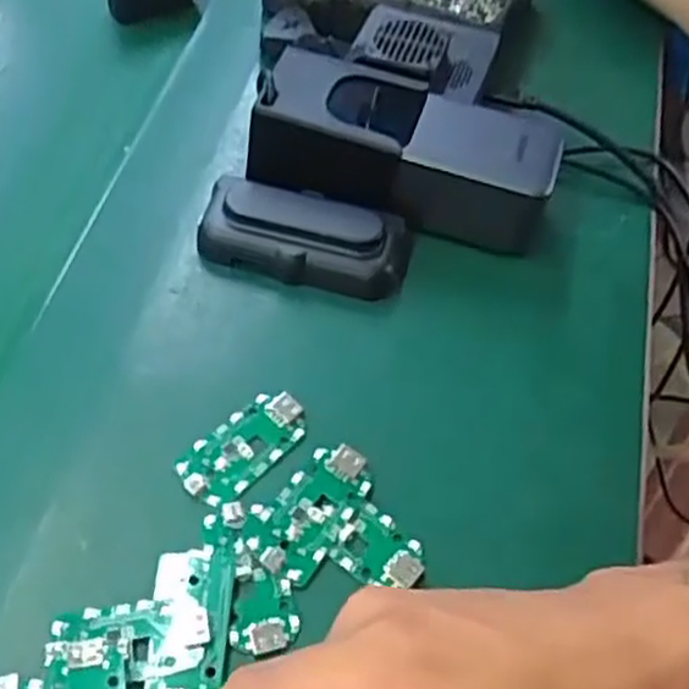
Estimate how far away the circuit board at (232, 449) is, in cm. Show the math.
Edges: (190, 495), (295, 399)
True span ≈ 6.5 cm
Apparent span = sqrt((295 - 190)^2 + (495 - 399)^2) = 142 px
Focal length ≈ 860 px
Distance = focal length * true span / apparent span = 860 * 6.5 / 142 = 39.4 cm
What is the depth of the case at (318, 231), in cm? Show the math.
Edges: (202, 214), (407, 266)
True span ≈ 11.0 cm
Apparent span = sqrt((407 - 202)^2 + (266 - 214)^2) = 211 px
Distance = focal length * true span / apparent span = 860 * 11.0 / 211 = 44.8 cm
